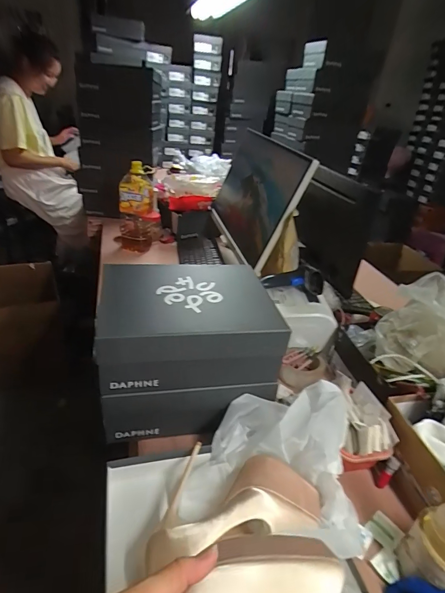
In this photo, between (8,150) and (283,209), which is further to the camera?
(8,150)

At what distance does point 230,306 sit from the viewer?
2.071 ft

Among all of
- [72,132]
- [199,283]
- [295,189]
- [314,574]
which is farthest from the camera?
[72,132]

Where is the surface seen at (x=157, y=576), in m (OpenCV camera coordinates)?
(-0.045, 0.195, 0.252)

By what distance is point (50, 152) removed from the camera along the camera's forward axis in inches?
67.59

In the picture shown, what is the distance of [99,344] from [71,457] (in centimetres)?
117.6

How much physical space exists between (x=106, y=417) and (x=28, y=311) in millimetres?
1107

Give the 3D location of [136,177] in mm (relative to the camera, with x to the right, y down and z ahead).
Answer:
(-282, -389, 1181)

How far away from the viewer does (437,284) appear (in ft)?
2.523

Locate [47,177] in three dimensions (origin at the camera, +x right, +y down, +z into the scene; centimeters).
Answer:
(-82.0, -55.9, 170.5)

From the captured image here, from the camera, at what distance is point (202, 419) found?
651 mm

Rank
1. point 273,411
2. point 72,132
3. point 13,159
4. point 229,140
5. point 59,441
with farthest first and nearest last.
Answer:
point 229,140 > point 72,132 > point 13,159 > point 59,441 > point 273,411

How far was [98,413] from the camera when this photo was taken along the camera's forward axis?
152.3 cm

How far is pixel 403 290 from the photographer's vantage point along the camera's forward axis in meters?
0.737

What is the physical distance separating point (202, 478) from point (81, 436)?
112.6cm

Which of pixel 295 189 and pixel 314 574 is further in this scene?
pixel 295 189

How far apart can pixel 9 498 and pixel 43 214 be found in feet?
4.050

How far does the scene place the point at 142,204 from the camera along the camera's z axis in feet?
3.932

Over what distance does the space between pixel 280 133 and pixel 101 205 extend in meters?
1.079

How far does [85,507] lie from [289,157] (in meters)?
1.414

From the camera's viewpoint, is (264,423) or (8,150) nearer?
(264,423)

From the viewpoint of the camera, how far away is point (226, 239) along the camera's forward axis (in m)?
1.226

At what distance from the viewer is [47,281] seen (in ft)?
5.206
